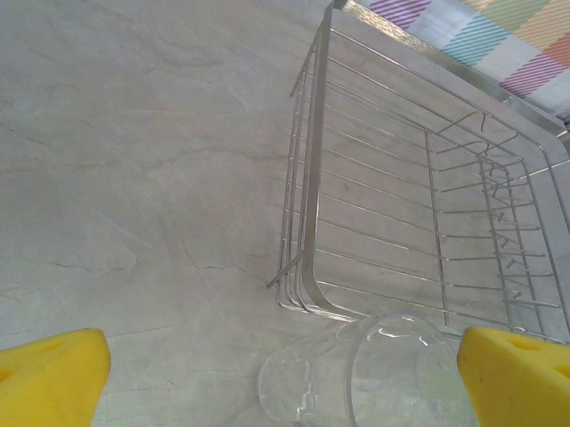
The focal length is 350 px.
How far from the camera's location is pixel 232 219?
32.5 centimetres

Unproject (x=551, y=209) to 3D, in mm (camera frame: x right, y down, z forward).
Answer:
(478, -9, 608)

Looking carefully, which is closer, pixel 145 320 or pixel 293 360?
pixel 145 320

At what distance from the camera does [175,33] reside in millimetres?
377

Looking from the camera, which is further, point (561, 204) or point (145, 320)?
point (561, 204)

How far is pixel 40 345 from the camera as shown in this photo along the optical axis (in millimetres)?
79

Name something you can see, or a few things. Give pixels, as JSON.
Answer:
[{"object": "clear cup", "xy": [391, 365]}]

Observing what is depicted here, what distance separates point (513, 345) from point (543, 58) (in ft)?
2.692

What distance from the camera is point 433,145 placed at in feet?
1.696

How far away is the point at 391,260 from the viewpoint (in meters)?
0.394

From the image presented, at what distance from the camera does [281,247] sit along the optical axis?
0.336m

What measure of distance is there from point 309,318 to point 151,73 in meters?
0.284

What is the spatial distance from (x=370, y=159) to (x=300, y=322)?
23.0cm

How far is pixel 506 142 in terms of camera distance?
2.043 feet

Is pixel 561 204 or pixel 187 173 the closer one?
pixel 187 173

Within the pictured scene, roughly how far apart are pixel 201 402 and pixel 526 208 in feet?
1.905

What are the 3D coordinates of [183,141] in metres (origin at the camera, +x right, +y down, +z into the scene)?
(-0.091, -0.070, 0.333)

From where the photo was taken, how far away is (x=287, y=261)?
0.333 m
